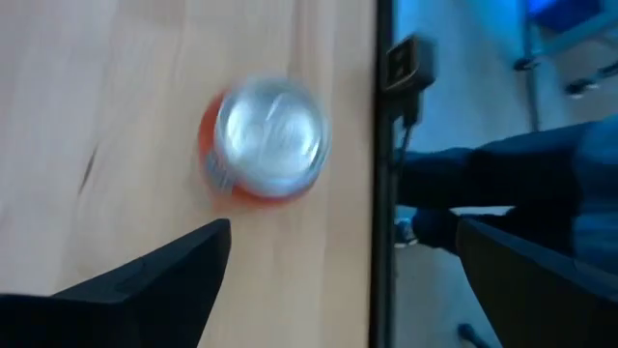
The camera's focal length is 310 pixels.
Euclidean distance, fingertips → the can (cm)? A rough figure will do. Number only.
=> 6
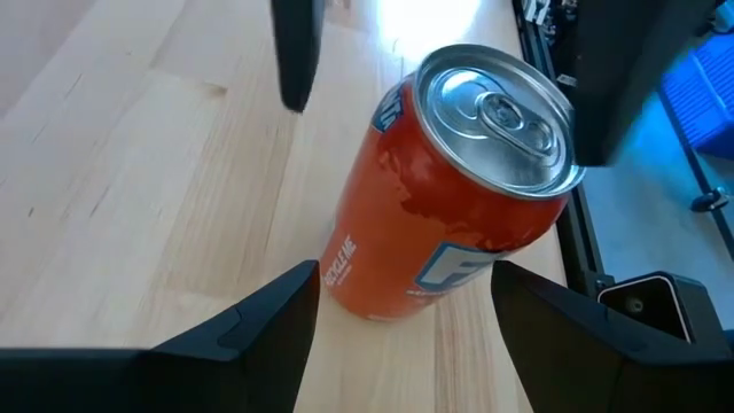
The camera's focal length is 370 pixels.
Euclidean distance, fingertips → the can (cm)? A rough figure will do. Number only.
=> 4
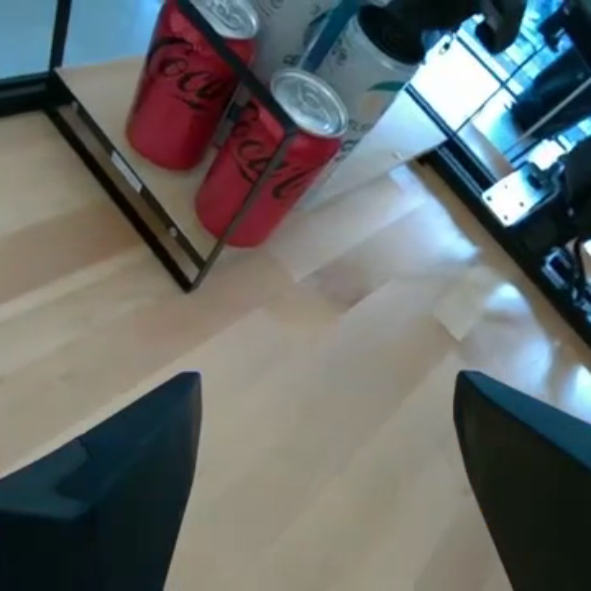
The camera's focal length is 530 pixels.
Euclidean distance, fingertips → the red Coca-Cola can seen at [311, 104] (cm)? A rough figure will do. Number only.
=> 25
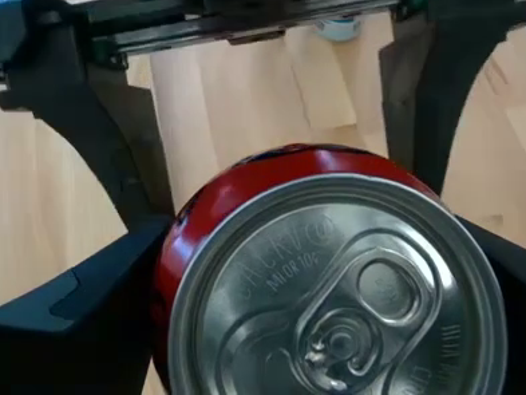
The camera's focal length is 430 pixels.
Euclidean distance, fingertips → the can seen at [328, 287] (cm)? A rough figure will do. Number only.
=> 4
